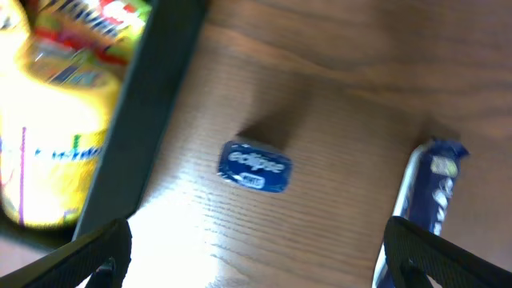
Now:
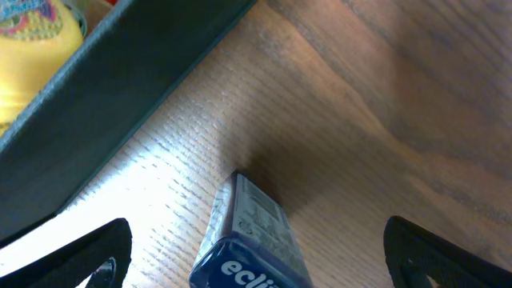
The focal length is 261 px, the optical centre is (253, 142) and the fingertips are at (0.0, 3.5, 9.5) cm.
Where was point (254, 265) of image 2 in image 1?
[247, 149]
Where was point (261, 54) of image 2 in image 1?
[218, 55]
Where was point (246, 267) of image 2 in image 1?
[243, 152]
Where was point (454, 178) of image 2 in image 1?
[381, 78]
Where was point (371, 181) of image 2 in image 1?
[326, 104]
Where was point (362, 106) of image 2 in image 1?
[298, 59]
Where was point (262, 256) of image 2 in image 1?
[250, 145]
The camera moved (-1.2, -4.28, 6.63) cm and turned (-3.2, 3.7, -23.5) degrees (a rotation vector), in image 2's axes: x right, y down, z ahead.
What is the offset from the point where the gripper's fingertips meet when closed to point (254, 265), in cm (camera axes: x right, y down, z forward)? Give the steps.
Same point in image 1: (247, 149)
Lens distortion: small
Without the rotation = (247, 149) rotated by (3.2, -3.7, 23.5) degrees = (231, 128)
Shift in y = 128 - 265 = -137 px
Pixels from centre = 128 - 142 = -14 px
Depth = (focal length * move down - pixels from centre * move ahead) / shift = (261 * (-4.28) - (-14) * 6.63) / (-137) = (-1117.08 - (-92.82)) / (-137) = -1024.26 / (-137) = 7.5 cm
Right of the camera = (x - centre x) * depth / focal length = (254 - 253) * 7.5 / 261 = 0.0 cm
Down from the camera = (y - centre y) * depth / focal length = (265 - 142) * 7.5 / 261 = 3.5 cm
Offset = (right, down, depth) - fingertips = (0.0, 3.5, 7.5) - (0.0, 3.5, 9.5) = (0.0, 0.0, -2.0) cm
Would the fingertips close on that exact spot? yes
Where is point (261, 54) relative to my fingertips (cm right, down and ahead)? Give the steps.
Same point in image 1: (218, 55)
Lens distortion: small
Without the rotation = (218, 55) rotated by (3.2, -3.7, 23.5) degrees = (242, 28)
Shift in y = 28 - 54 = -26 px
Pixels from centre = 28 - 142 = -114 px
Depth = (focal length * move down - pixels from centre * move ahead) / shift = (261 * (-4.28) - (-114) * 6.63) / (-26) = (-1117.08 - (-755.82)) / (-26) = -361.26 / (-26) = 13.9 cm
Right of the camera = (x - centre x) * depth / focal length = (261 - 253) * 13.9 / 261 = 0.4 cm
Down from the camera = (y - centre y) * depth / focal length = (54 - 142) * 13.9 / 261 = -4.7 cm
Offset = (right, down, depth) - fingertips = (0.4, -4.7, 13.9) - (0.0, 3.5, 9.5) = (0.4, -8.2, 4.4) cm
Would the fingertips close on that exact spot? no
